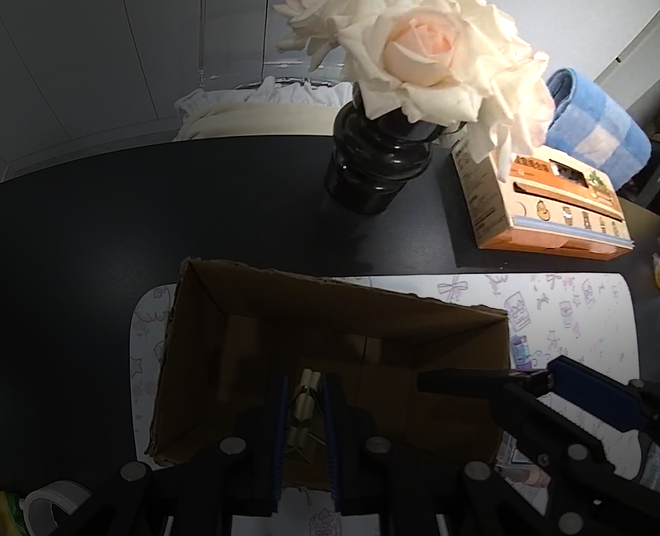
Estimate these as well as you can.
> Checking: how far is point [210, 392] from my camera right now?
Approx. 0.249 m
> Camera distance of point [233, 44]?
Approx. 0.839 m
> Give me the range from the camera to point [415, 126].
Approx. 0.223 m
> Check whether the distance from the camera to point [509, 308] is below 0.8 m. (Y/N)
Y
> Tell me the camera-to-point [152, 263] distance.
Approx. 0.282 m
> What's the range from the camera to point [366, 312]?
Approx. 0.213 m
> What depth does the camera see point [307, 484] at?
Approx. 0.132 m
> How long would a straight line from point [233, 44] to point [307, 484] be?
Approx. 1.138 m
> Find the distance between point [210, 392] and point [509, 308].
Approx. 0.337 m
